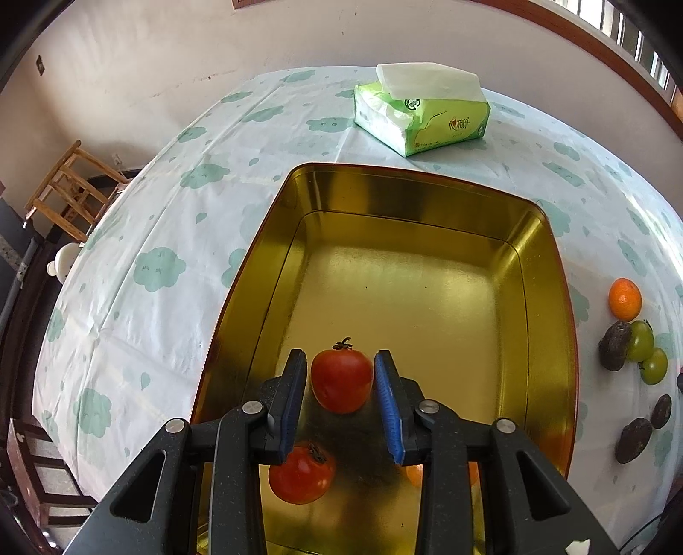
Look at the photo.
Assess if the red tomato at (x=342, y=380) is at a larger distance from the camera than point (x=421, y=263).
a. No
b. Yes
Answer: a. No
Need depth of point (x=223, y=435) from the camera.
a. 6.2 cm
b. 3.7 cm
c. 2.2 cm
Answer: a. 6.2 cm
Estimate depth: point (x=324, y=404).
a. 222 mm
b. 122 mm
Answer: b. 122 mm
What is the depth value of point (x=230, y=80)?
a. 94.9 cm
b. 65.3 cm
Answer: b. 65.3 cm
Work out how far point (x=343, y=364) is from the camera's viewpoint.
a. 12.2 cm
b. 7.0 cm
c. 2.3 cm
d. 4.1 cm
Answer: a. 12.2 cm
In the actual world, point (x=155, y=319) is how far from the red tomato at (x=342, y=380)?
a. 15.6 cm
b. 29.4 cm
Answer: a. 15.6 cm
